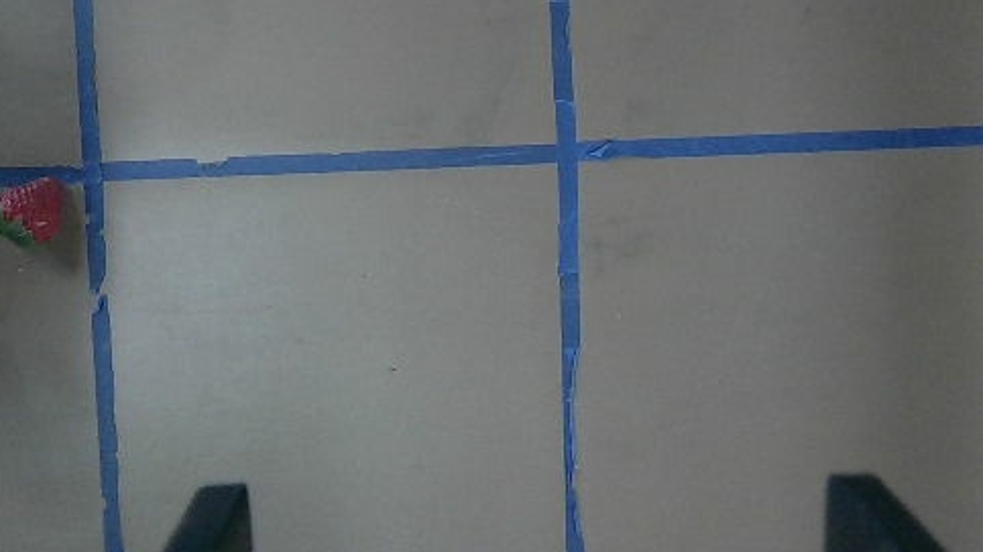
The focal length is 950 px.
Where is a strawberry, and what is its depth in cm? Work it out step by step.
Location: (25, 210)
Edge pixels: (28, 184), (28, 245)
Size in pixels = 245 - 184 = 61 px
True size ≈ 3.0 cm
Depth = focal length * true size / size in pixels = 950 * 3.0 / 61 = 46.7 cm
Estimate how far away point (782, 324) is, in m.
0.484
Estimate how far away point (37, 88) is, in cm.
48.3
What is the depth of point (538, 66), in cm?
47.8
